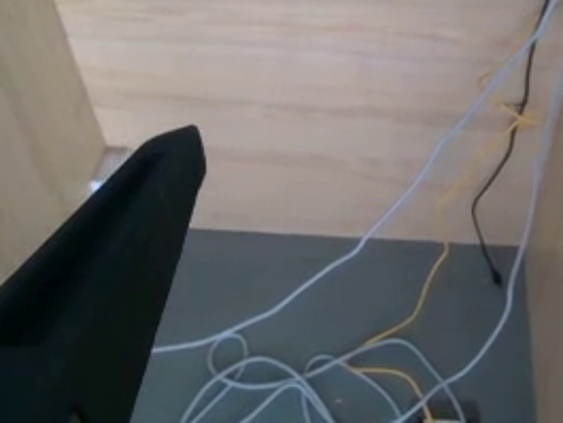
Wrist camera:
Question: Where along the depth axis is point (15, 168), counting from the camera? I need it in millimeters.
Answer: 725 mm

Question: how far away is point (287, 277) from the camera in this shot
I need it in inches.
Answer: 36.6 in

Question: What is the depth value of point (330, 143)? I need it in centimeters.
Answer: 82.0 cm

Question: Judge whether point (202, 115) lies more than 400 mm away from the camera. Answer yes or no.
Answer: yes

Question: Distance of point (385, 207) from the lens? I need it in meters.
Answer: 0.892 m

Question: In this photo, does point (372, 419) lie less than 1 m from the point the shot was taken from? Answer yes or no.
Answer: yes

